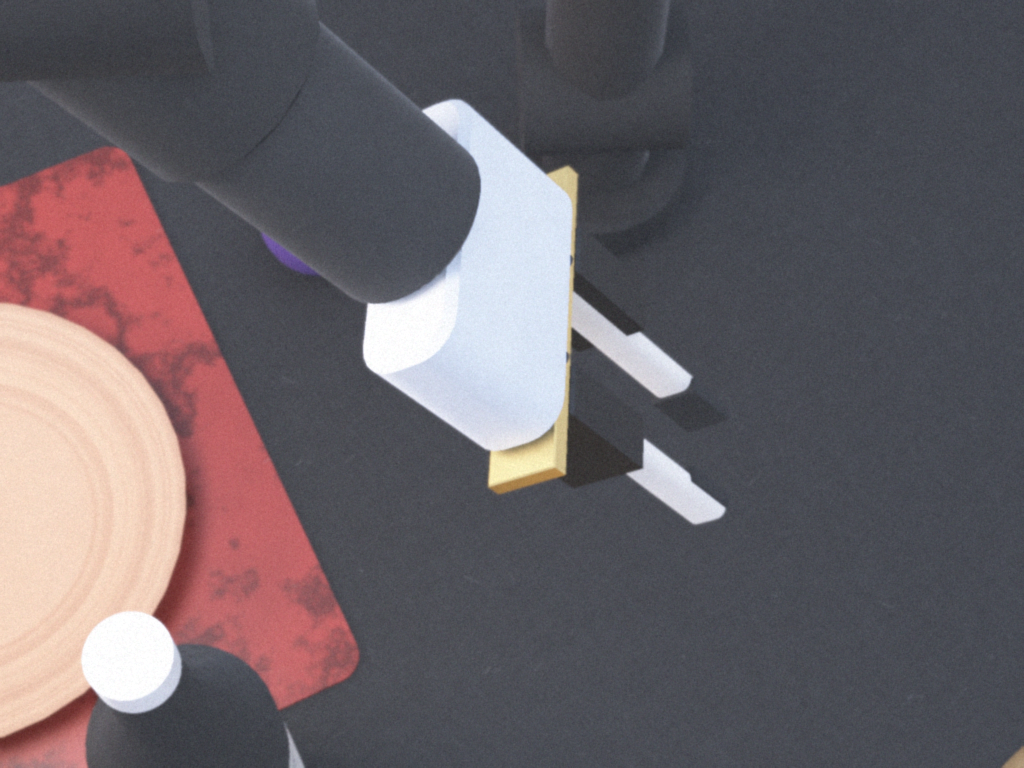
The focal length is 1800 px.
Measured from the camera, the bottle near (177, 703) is 24.5 in away.
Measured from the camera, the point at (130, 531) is 36.2 in away.
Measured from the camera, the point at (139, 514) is 36.3 in away.
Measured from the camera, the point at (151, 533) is 36.0 in away.
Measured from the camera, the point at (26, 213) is 39.8 in away.
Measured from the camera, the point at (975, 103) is 41.3 in away.
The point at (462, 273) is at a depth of 19.0 in.
